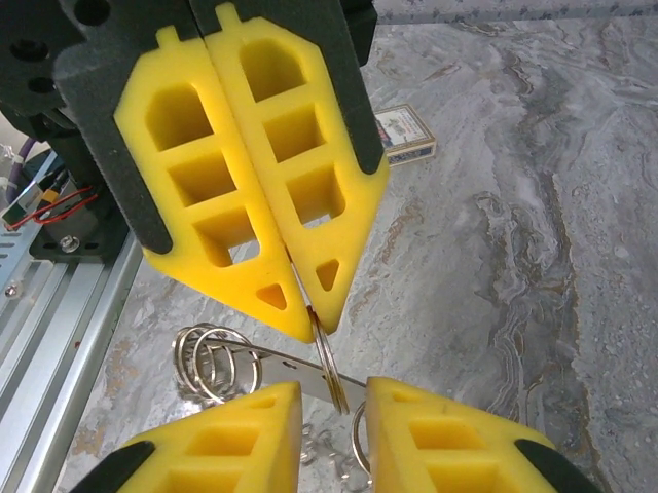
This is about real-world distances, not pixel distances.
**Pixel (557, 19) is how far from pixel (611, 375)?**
46.2 centimetres

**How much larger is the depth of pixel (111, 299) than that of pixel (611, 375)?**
5.5 centimetres

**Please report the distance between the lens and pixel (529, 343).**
25.7 centimetres

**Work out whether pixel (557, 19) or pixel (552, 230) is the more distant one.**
pixel (557, 19)

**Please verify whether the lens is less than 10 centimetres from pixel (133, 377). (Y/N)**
N

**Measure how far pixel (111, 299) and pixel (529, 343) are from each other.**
29.5 centimetres

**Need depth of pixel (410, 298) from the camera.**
28.1 centimetres

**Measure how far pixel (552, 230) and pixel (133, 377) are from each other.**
31.9 centimetres

